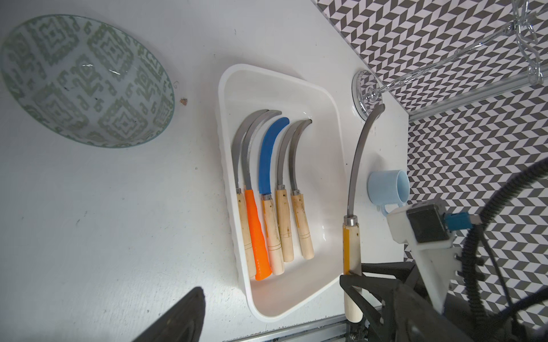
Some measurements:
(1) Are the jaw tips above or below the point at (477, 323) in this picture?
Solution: above
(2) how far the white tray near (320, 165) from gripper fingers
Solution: 37.1 centimetres
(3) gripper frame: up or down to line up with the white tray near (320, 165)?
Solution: down
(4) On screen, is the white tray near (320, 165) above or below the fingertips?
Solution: above
